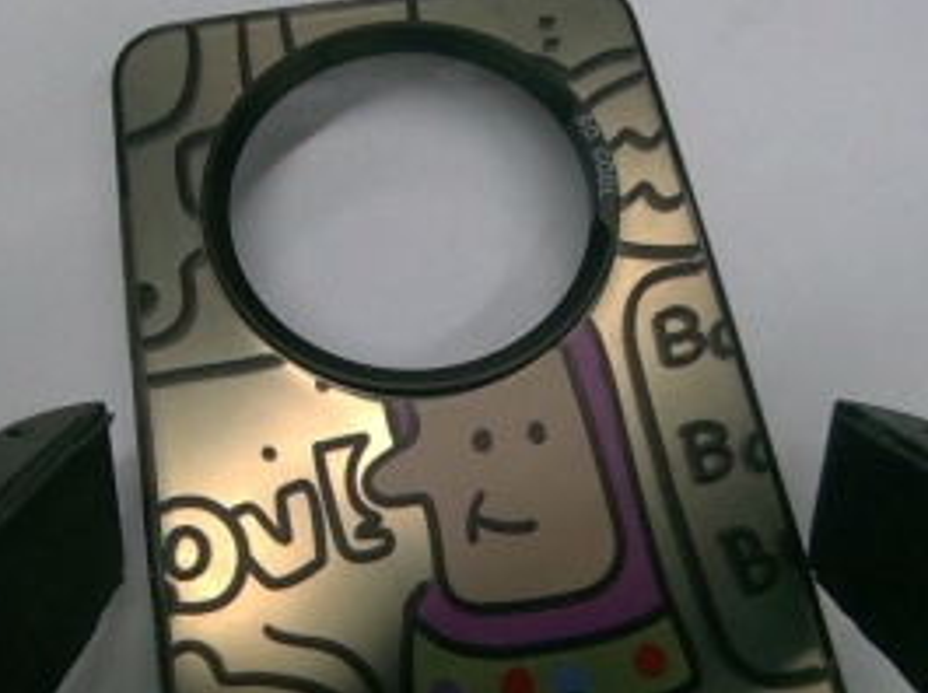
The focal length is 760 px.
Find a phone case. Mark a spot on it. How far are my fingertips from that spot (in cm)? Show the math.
Where the fingertips would meet: at (450, 439), depth ≈ 11.4 cm
Phone case: at (481, 568), depth ≈ 9.1 cm
Ahead = object depth - fingertip depth = 9.1 - 11.4 = -2.3 cm
Right of the fingertips ≈ 0.2 cm
Down from the fingertips ≈ 1.4 cm
Total distance = √(ahead² + right² + down²) = √((-2.3)² + 0.2² + 1.4²) = 2.7 cm
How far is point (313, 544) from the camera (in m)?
0.092
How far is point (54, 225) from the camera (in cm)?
11.4
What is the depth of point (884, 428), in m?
0.075
